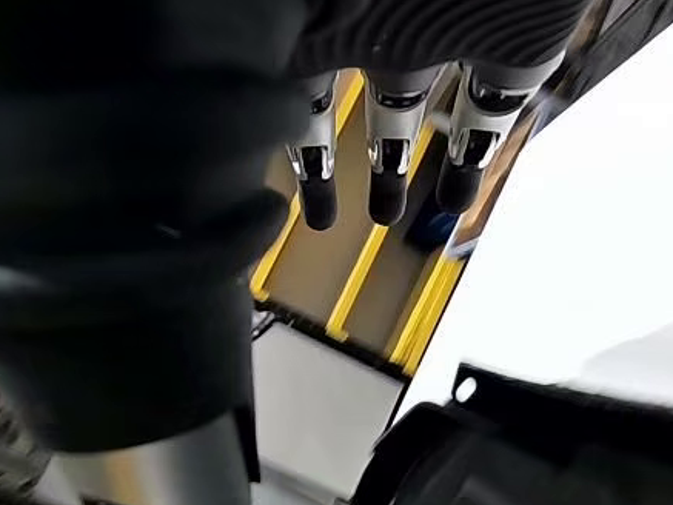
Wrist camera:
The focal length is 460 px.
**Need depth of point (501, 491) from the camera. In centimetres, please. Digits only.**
14.2

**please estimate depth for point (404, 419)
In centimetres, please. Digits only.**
22.9

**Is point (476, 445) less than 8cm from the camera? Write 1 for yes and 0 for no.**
0

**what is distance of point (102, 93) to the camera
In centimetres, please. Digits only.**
4.5

